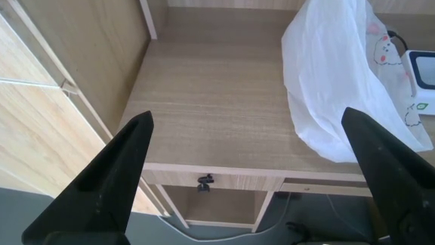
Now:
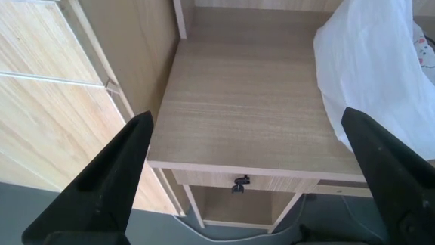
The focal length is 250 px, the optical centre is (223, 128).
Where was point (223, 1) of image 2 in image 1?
[195, 1]
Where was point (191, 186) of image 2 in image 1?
[164, 186]
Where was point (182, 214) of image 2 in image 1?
[166, 214]
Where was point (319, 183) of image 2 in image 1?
[284, 181]
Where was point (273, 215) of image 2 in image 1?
[255, 214]
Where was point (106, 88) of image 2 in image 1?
[62, 88]
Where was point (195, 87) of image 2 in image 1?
[162, 87]
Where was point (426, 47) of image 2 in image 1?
[388, 44]
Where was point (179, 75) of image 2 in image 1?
[147, 76]
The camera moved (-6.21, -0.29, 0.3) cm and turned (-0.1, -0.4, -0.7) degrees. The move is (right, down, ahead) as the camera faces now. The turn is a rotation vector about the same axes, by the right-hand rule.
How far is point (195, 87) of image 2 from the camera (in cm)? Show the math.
Match in image 1: (162, 87)
Lens distortion: small
With the camera's turn undone = (162, 87) rotated by (0.1, 0.4, 0.7) degrees = (164, 86)
Parallax in x = 164 - 195 = -31 px
Pixels from centre = 164 - 223 = -59 px
Depth = (focal length * move right - pixels from centre * move ahead) / parallax = (250 * (-6.21) - (-59) * 0.3) / (-31) = (-1552.5 - (-17.7)) / (-31) = -1534.8 / (-31) = 49.5 cm
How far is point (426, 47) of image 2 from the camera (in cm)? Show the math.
Match in image 1: (388, 44)
Lens distortion: small
With the camera's turn undone = (388, 44) rotated by (0.1, 0.4, 0.7) degrees = (392, 45)
Parallax in x = 392 - 426 = -34 px
Pixels from centre = 392 - 223 = 169 px
Depth = (focal length * move right - pixels from centre * move ahead) / parallax = (250 * (-6.21) - 169 * 0.3) / (-34) = (-1552.5 - 50.7) / (-34) = -1603.2 / (-34) = 47.2 cm
